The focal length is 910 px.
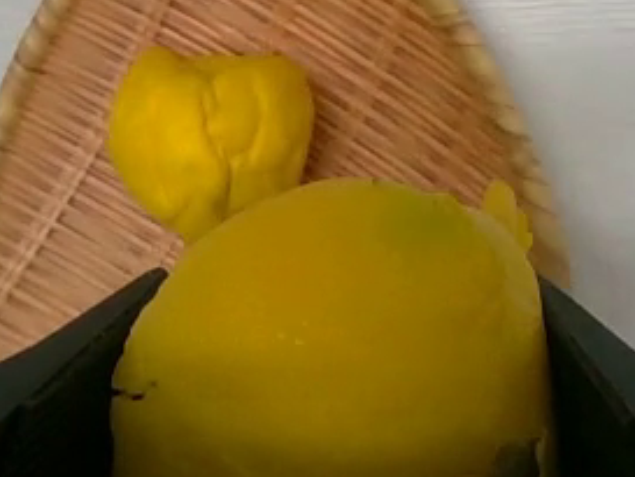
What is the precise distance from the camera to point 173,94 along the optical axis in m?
0.256

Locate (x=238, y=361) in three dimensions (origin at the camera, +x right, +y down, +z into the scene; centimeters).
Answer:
(-0.9, 1.4, 10.5)

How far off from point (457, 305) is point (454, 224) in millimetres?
14

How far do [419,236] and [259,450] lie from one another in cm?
3.2

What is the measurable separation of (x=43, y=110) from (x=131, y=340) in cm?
21.3

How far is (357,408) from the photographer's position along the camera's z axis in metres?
0.099

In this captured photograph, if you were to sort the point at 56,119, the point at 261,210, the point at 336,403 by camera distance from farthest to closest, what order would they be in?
the point at 56,119 > the point at 261,210 > the point at 336,403

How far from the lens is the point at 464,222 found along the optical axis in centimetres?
11.6

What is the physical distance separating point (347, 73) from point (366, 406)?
19.9 cm

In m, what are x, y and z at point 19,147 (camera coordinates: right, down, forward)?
(-0.101, -0.031, 0.317)

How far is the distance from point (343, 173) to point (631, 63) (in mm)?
97

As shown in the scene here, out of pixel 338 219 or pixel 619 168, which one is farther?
pixel 619 168

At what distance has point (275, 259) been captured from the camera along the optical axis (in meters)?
0.111

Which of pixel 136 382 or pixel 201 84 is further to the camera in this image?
pixel 201 84

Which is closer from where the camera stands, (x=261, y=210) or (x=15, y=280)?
(x=261, y=210)

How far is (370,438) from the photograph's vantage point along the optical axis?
0.321ft

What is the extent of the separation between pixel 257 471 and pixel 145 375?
21 millimetres

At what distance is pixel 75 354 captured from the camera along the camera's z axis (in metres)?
0.111

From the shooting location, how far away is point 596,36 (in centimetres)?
27.7

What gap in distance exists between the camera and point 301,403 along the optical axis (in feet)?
0.329

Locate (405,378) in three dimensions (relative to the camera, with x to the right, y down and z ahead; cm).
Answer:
(1.0, 1.5, 10.0)

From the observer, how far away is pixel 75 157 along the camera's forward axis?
0.317m

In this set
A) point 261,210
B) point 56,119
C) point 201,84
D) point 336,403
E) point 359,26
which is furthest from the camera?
point 56,119
